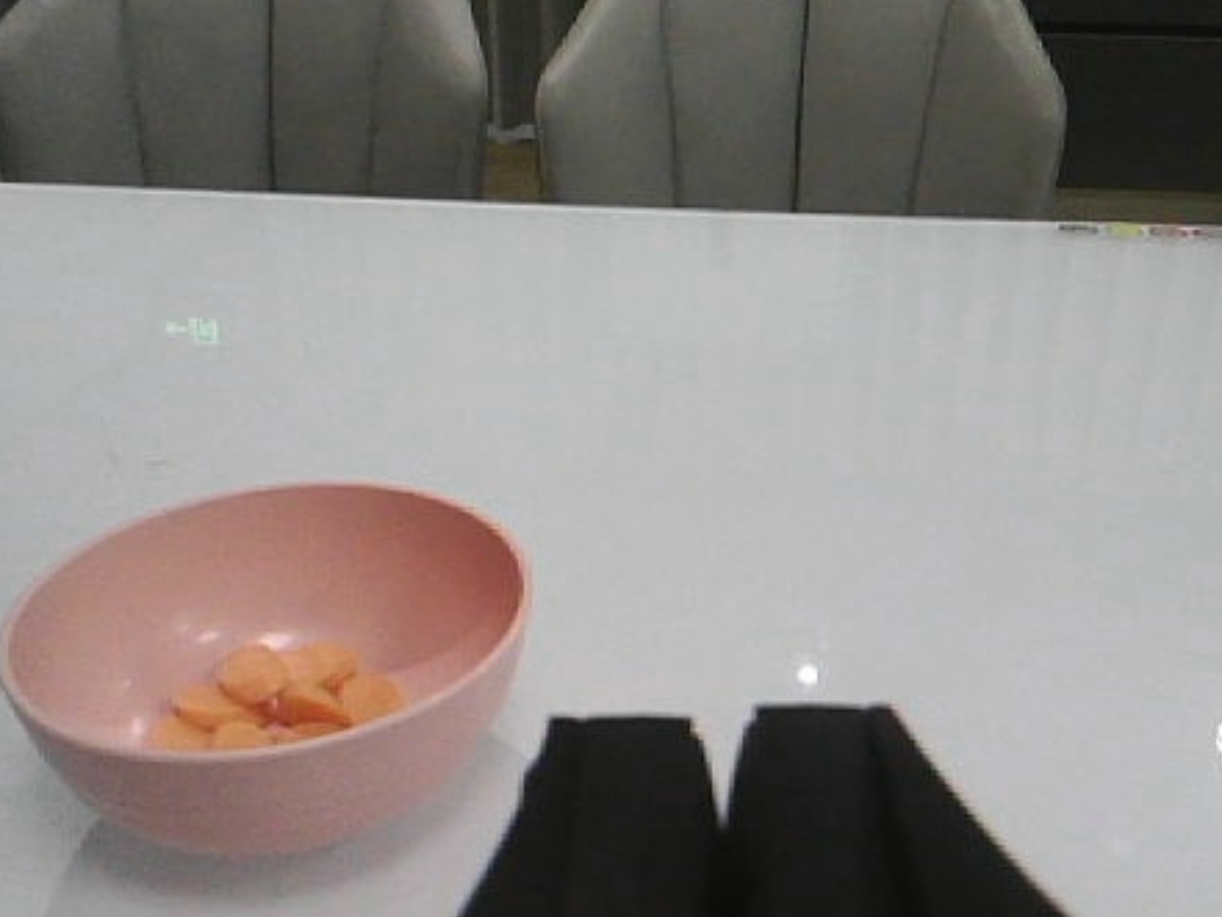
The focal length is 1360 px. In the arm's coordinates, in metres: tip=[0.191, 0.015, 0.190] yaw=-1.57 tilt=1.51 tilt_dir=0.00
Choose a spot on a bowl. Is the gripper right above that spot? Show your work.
Bowl: at (400, 572)
Where the gripper would land: (725, 816)
Offset right in the picture ≈ -0.099 m
Offset up in the picture ≈ 0.275 m
Picture right, in the arm's axes = (cos(yaw), sin(yaw)) = (cos(-1.57), sin(-1.57)) = (0.001, -1.000)
Picture up, in the arm's axes = (-sin(yaw), cos(yaw)) = (1.000, 0.001)
Move = offset right × picture right + offset up × picture up = -0.099 × (0.001, -1.000) + 0.275 × (1.000, 0.001) = (0.275, 0.099) m
Target = tip + move = (0.191, 0.015) + (0.275, 0.099) = (0.466, 0.114) m
Distance to move = √(0.275² + 0.099²) = 0.292 m
Lined up (within 0.02 m)? 0.292 ≥ 0.02, so no
